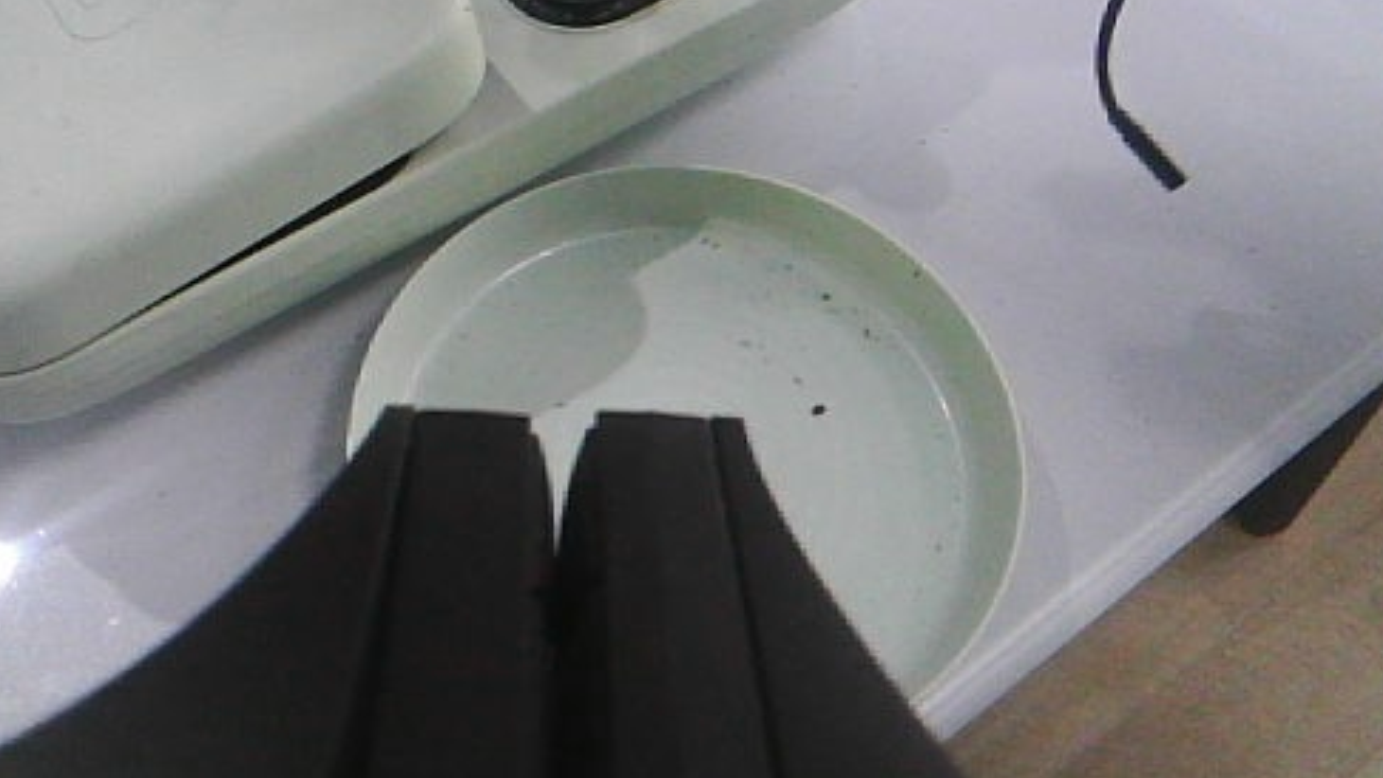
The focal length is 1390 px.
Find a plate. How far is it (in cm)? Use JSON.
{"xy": [697, 291], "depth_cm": 43.1}
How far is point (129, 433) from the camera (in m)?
0.406
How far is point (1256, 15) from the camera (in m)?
0.510
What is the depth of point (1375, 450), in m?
1.275
